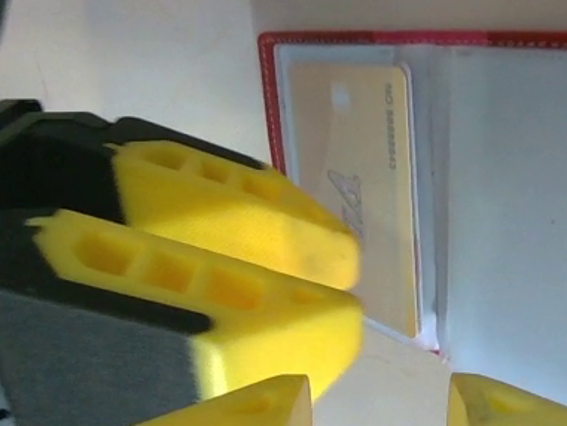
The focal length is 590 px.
> In which lateral direction, left or right, does the card holder at (555, 148) sit relative to the gripper?
Right.
> Work out where to send the fingers, relative to themselves, to reach the gold credit card. Use cm. Roughly is fine.
Left 1 centimeter; up 0 centimeters; forward 10 centimeters.
> How much up or down, in end-effector terms, separates the jaws' aim from the card holder at (555, 148) (cm)? Roughly is fine.
Up 2 centimeters.
